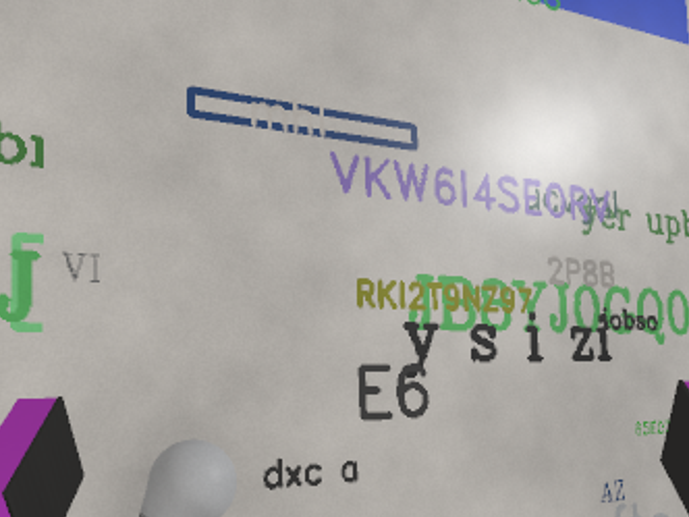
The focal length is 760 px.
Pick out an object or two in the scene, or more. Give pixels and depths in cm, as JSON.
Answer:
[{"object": "bulb", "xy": [179, 499], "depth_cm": 19.4}]

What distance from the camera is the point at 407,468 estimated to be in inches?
9.84

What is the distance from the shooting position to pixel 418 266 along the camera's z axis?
26.7 centimetres

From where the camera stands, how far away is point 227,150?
0.797 ft

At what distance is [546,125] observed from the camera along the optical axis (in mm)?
306

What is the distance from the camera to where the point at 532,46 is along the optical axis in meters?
0.31

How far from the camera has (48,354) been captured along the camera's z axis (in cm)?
20.8

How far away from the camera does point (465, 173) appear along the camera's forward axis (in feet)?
0.93

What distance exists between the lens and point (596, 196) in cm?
31.2
